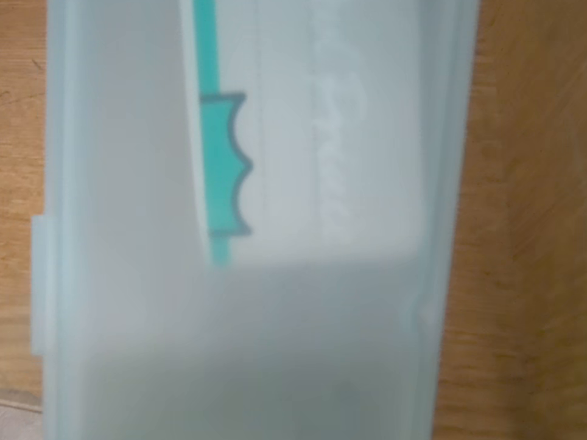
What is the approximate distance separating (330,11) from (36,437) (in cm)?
51.1

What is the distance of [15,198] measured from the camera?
152 mm

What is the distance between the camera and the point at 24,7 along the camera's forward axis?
201mm

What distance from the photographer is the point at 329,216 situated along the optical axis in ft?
0.228

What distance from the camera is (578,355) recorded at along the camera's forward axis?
11.2 cm

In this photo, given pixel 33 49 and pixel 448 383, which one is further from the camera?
pixel 33 49

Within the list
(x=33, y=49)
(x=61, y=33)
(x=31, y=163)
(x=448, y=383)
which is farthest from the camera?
(x=33, y=49)

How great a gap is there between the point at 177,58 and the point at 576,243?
108 millimetres

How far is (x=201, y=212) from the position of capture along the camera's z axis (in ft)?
0.219

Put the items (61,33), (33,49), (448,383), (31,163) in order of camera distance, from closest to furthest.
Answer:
(61,33)
(448,383)
(31,163)
(33,49)

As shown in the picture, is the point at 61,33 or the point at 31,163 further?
the point at 31,163

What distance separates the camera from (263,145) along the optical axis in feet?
0.225

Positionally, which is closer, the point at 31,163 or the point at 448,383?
the point at 448,383

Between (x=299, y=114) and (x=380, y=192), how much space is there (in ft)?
0.059

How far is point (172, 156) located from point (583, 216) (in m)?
0.106

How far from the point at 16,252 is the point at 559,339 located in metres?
0.178

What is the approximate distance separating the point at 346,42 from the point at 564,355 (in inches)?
3.79

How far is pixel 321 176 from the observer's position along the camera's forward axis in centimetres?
7.0

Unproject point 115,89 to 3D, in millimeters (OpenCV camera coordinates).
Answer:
(-30, -20, 67)

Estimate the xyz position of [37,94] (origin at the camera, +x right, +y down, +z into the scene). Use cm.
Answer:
(-11.7, -5.3, 17.6)

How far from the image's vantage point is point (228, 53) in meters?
0.069

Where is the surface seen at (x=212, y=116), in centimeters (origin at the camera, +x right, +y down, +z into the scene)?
(-1.4, -1.6, 6.8)

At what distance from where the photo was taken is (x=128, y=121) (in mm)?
66
